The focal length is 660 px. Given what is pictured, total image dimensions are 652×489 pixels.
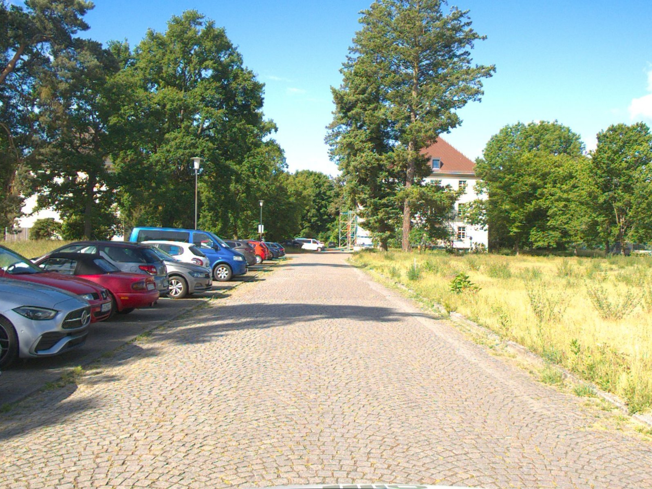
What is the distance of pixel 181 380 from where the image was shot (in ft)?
23.6

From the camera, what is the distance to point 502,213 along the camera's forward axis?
232 feet

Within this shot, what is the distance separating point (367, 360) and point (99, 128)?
197 feet

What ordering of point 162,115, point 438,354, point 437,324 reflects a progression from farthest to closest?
point 162,115, point 437,324, point 438,354

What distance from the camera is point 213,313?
14.2 metres

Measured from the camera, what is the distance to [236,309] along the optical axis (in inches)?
588

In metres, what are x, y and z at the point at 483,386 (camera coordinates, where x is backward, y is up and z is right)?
(-7.06, -1.46, 1.70)

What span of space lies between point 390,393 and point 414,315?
7.58 meters

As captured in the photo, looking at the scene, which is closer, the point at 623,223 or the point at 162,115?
the point at 623,223

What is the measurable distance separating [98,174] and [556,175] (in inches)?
1787

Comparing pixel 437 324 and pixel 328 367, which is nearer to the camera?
pixel 328 367

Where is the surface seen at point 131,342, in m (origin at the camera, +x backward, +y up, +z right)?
(-10.36, -1.47, -3.03)

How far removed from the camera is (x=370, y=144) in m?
67.2

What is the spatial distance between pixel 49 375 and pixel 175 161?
70.4 m

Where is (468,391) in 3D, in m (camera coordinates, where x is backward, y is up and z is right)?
(-6.83, -1.46, 1.49)

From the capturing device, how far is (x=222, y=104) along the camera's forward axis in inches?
3063

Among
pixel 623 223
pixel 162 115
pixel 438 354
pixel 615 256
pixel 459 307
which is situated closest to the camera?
pixel 438 354

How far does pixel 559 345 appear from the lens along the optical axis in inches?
366

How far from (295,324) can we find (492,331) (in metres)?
3.56

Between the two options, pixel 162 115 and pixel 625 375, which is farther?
pixel 162 115

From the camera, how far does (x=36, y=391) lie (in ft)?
22.7

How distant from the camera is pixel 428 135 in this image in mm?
61282

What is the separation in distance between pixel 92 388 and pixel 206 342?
9.60 ft
